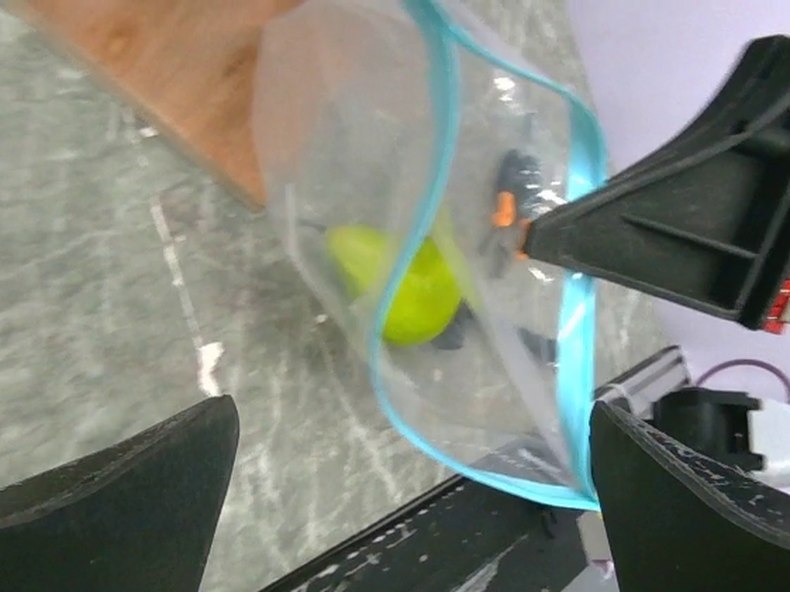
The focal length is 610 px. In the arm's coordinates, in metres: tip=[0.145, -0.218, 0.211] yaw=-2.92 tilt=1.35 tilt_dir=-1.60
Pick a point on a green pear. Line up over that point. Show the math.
Green pear: at (424, 303)
Where the gripper would land: (105, 478)
Gap right in the image ≈ 0.137 m
Gap up in the image ≈ 0.113 m
Image right, in the arm's axes = (cos(yaw), sin(yaw)) = (cos(-2.92), sin(-2.92)) = (-0.976, -0.220)
Image up, in the arm's axes = (-sin(yaw), cos(yaw)) = (0.220, -0.976)
Move = gap right × image right + gap up × image up = 0.137 × (-0.976, -0.220) + 0.113 × (0.220, -0.976) = (-0.109, -0.140) m
Goal = tip + move = (0.145, -0.218) + (-0.109, -0.140) = (0.036, -0.358) m
Distance to move = √((-0.109)² + (-0.140)²) = 0.177 m
Lined up to begin with (within 0.02 m)? 0.177 ≥ 0.02, so no
